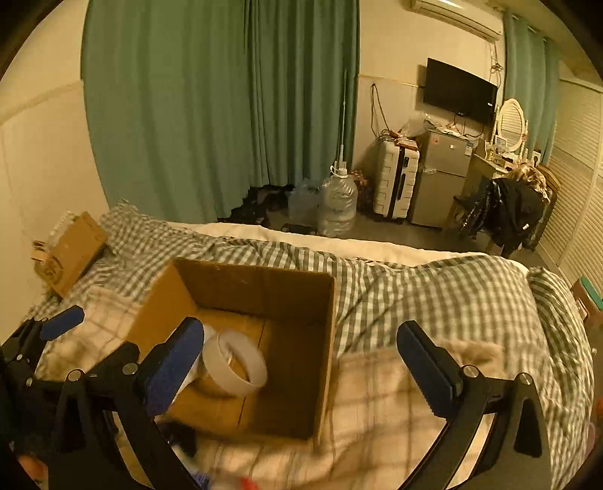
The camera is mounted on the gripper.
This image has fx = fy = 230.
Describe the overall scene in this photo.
This is a bedroom seen from over a bed with checked and plaid bedding, with black gripper parts in the foreground. Green curtains hang at the back, near a large clear water bottle and a light-coloured suitcase. On the right are a small fridge, a mirror and a chair with dark clothing draped over it.
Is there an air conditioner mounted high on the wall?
Yes, near the top of the wall.
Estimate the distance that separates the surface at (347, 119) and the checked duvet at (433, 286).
191 cm.
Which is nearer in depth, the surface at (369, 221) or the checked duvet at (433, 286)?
The checked duvet at (433, 286).
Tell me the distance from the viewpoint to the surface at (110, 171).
62 cm.
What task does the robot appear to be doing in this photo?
It seems to be putting a roll of tape into an open cardboard box or taking it out.
